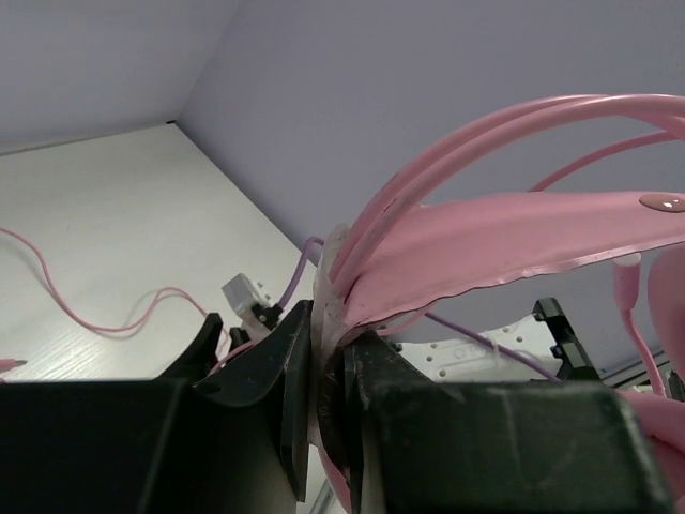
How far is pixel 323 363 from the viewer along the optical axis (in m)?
0.112

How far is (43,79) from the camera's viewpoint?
589mm

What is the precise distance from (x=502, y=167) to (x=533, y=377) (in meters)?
0.410

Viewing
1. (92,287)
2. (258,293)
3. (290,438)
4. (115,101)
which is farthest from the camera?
(115,101)

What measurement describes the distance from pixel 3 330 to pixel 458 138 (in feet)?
1.914

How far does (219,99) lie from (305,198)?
0.926 feet

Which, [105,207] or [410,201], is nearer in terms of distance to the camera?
[410,201]

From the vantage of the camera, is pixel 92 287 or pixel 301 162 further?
pixel 301 162

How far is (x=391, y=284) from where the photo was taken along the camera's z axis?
0.371 ft

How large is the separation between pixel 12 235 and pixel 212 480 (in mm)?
676

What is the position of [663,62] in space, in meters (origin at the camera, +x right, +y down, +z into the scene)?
(0.468, -0.295, 0.611)

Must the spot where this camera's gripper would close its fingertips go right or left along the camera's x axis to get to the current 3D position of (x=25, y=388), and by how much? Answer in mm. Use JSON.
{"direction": "left", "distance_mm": 21}

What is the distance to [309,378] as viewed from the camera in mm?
115

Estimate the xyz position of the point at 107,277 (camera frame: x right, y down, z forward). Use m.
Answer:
(-0.352, 0.022, 0.615)

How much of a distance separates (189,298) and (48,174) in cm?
29.2

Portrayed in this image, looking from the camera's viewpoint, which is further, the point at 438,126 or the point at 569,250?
the point at 438,126

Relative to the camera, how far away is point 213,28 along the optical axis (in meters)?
0.797

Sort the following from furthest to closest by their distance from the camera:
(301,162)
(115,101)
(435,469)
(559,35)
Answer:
(301,162), (115,101), (559,35), (435,469)

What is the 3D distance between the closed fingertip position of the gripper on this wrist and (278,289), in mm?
699

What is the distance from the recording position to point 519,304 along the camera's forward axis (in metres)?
0.866

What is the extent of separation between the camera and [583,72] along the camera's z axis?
2.139ft

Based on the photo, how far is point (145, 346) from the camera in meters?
0.591

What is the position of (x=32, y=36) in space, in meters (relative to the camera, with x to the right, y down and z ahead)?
(-0.399, -0.288, 0.530)

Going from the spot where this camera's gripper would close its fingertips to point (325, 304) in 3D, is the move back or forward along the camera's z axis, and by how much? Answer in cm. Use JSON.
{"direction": "back", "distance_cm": 3.7}

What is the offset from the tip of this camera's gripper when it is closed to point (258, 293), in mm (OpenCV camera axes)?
(-71, 11, 222)

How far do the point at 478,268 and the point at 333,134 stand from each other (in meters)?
0.782

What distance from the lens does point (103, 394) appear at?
0.034 m
